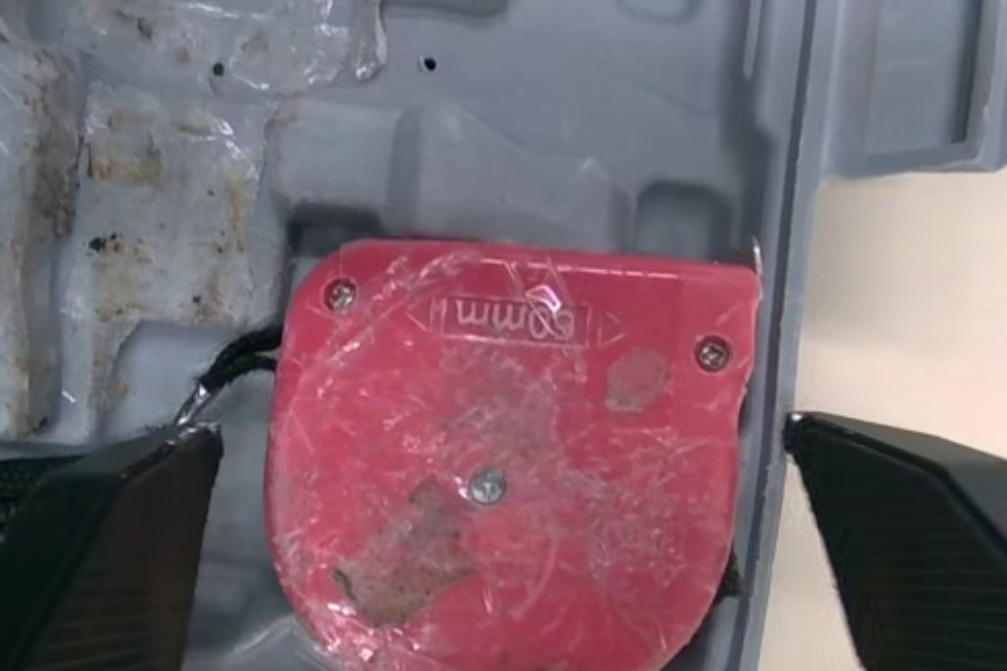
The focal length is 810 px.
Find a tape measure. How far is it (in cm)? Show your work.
Position in the image: (507, 470)
Edges: (265, 461), (735, 503)
Size in pixels = sqrt((735 - 265)**2 + (503 - 461)**2) = 472 px
True size ~ 6.1 cm
Depth = focal length * true size / size in pixels = 810 * 6.1 / 472 = 10.5 cm
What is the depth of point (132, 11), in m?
0.127
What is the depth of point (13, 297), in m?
0.110
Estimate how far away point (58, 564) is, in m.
0.062
